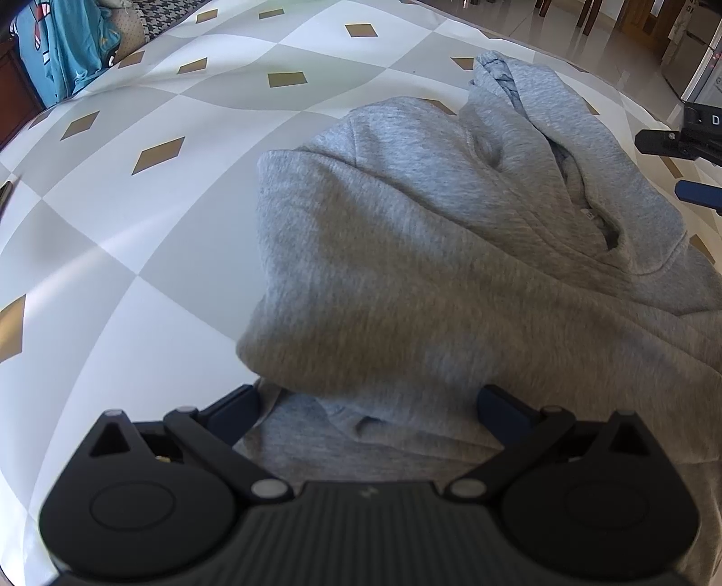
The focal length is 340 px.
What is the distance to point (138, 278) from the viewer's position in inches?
6.61

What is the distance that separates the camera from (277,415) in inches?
5.79

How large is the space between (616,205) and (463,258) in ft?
0.567

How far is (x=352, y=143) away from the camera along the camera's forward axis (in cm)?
17.9

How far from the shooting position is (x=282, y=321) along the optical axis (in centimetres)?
12.0

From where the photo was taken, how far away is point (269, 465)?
5.38 inches

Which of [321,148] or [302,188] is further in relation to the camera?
[321,148]

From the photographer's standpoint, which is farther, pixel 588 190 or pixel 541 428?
pixel 588 190

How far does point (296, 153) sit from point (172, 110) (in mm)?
219

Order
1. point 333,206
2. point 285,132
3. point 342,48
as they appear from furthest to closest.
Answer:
1. point 342,48
2. point 285,132
3. point 333,206

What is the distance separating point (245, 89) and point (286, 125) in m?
0.134

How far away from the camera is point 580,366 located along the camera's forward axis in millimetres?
144

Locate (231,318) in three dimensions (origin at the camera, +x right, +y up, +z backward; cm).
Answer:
(-7.4, -0.4, -17.2)

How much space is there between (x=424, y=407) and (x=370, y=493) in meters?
0.068

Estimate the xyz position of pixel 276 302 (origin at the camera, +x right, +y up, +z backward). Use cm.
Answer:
(-3.4, 0.3, -12.1)

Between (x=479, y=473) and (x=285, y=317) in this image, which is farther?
(x=285, y=317)

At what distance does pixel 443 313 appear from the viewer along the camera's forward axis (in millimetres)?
136

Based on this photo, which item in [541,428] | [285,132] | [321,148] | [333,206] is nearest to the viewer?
[541,428]

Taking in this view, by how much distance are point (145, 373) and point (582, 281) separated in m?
0.262

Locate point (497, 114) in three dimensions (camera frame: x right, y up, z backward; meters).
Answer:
(0.107, 0.163, -0.230)

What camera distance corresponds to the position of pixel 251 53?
1.145 feet

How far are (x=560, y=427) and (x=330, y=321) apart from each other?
8.6 centimetres

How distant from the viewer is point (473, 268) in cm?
15.5
